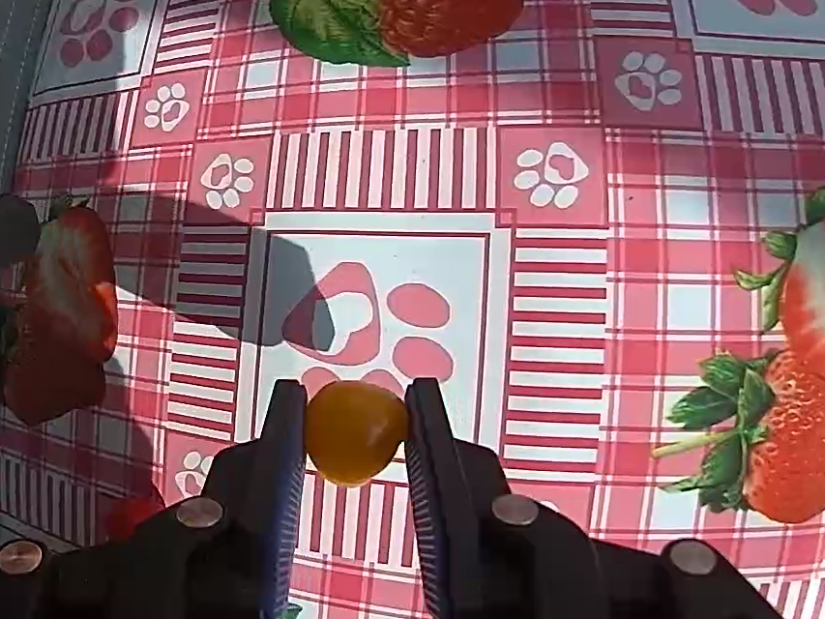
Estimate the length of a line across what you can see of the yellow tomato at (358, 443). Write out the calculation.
Actual span ≈ 2.2 cm
Endpoints: (344, 380), (368, 483)
Span in the image = √((368 − 344)² + (483 − 380)²) = 106 px
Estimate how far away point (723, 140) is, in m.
0.138
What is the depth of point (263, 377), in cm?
16.9
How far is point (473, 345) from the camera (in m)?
0.152
